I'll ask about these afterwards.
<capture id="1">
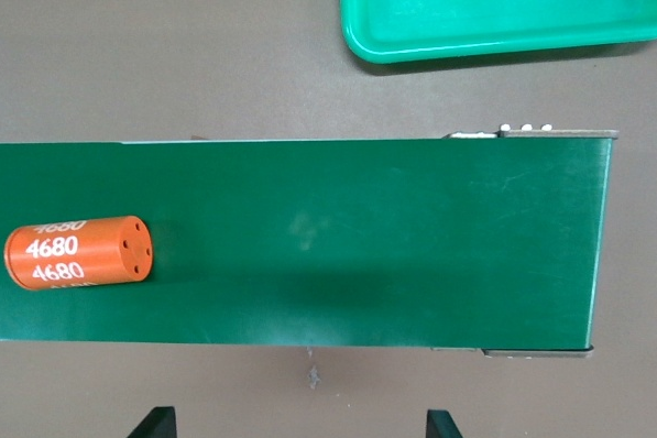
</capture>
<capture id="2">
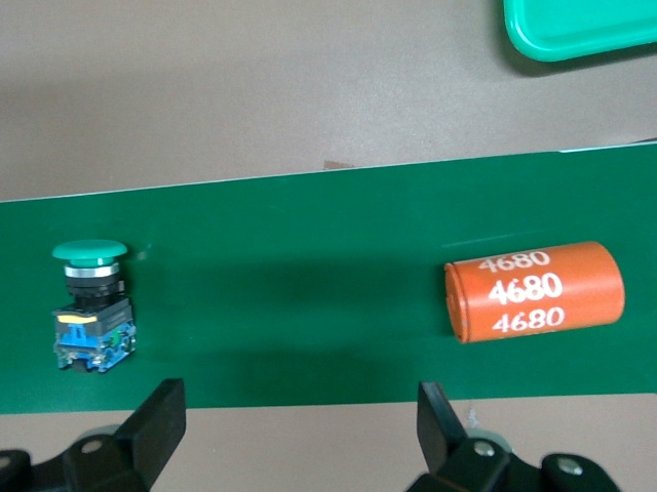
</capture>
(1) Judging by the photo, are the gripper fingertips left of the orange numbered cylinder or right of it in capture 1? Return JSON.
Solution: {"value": "right"}
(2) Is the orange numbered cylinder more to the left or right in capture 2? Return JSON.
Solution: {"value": "right"}
